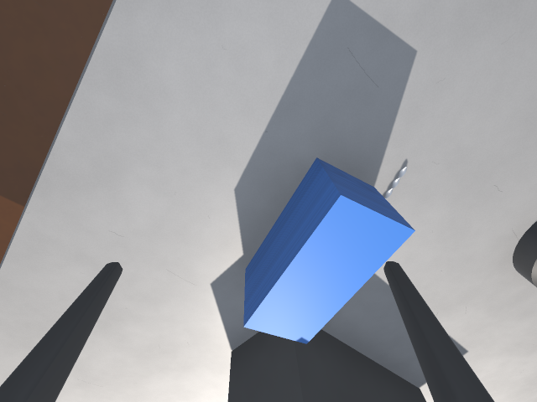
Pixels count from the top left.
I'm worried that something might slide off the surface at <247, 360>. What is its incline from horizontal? 90°
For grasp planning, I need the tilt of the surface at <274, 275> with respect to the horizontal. 90°
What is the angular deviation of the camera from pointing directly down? 30°
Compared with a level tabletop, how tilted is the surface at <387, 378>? 90°
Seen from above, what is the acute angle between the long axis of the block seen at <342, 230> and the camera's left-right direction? 62°
